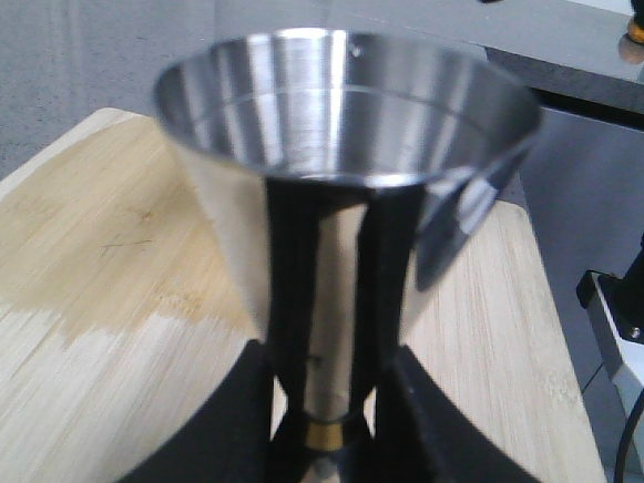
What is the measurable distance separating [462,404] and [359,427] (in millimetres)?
118

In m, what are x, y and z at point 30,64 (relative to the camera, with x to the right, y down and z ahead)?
(-0.225, -0.137, 0.426)

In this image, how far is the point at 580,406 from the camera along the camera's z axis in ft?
0.721

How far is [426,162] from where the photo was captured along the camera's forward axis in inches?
4.63

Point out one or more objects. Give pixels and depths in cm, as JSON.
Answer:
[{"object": "jigger", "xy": [346, 126], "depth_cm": 12.4}, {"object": "board", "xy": [72, 314], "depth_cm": 21.3}]

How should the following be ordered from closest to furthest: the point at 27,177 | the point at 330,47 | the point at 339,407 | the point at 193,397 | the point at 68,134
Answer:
the point at 339,407 < the point at 330,47 < the point at 193,397 < the point at 27,177 < the point at 68,134

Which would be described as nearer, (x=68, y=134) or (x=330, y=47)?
(x=330, y=47)

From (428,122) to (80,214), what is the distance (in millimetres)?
199

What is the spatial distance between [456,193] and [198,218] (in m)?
0.221

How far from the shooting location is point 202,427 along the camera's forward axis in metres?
0.081

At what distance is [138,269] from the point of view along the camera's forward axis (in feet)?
0.782

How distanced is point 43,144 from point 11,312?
0.166 metres

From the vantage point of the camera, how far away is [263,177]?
0.066 metres

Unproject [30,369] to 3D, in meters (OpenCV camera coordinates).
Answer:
(-0.099, 0.043, 0.190)

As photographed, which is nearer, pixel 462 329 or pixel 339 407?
pixel 339 407

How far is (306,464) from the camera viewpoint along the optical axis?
0.339 feet

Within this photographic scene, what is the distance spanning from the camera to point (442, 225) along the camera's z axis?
7.2 centimetres

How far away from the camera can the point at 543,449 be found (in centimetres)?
20.0
